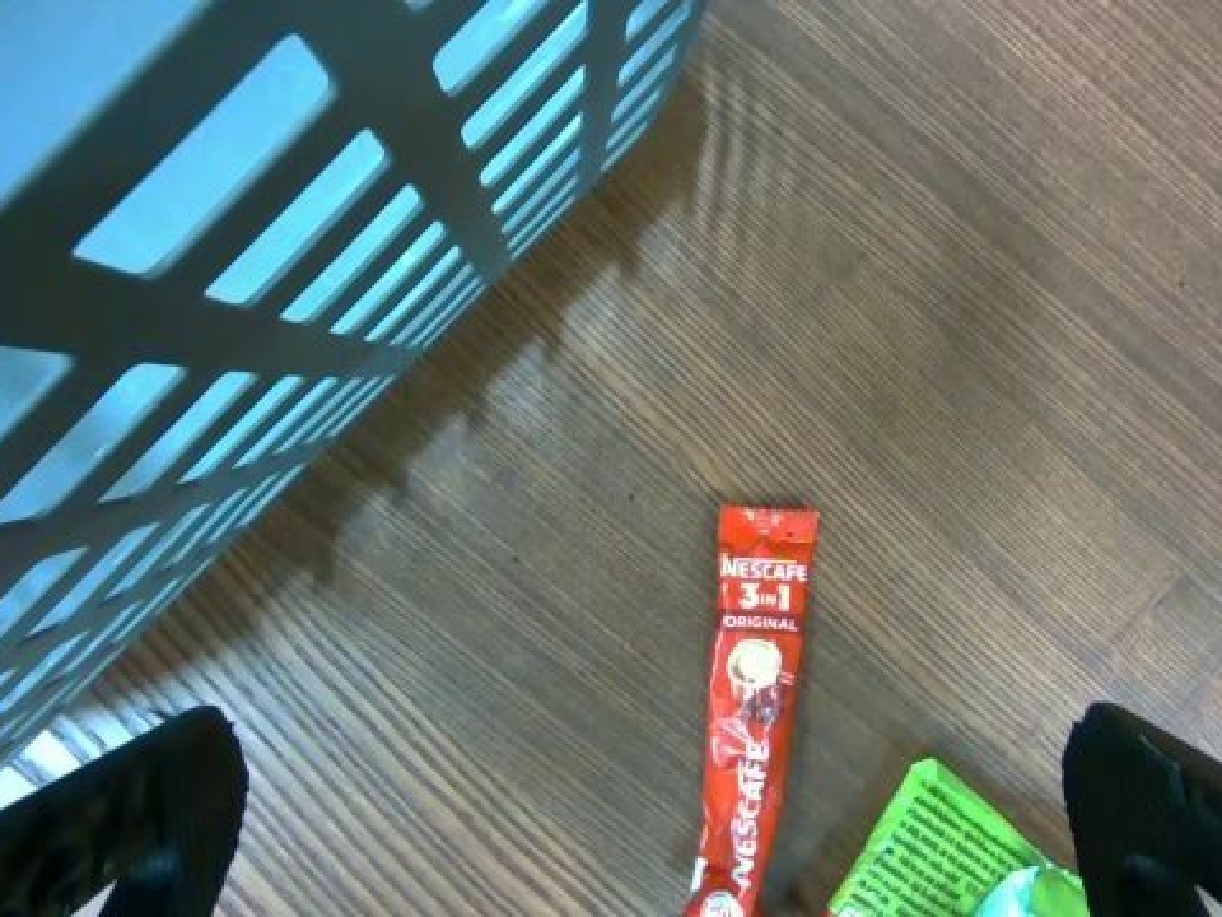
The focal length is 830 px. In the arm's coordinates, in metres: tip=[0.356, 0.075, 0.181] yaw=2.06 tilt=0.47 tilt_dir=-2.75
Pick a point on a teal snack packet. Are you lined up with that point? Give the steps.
Teal snack packet: pixel (948, 854)
Going straight down, the gripper lands at: (630, 560)
Error right in the image ≈ 0.110 m
Error up in the image ≈ -0.099 m
Image right, in the arm's axes = (cos(yaw), sin(yaw)) = (cos(2.06), sin(2.06)) = (-0.470, 0.883)
Image up, in the arm's axes = (-sin(yaw), cos(yaw)) = (-0.883, -0.470)
Move = error right × image right + error up × image up = 0.110 × (-0.470, 0.883) + (-0.099) × (-0.883, -0.470) = (0.036, 0.144) m
New position = tip + move = (0.356, 0.075) + (0.036, 0.144) = (0.392, 0.219) m
Distance to move = √(0.036² + 0.144²) = 0.148 m
Lined up (within 0.02 m)? 0.148 ≥ 0.02, so no
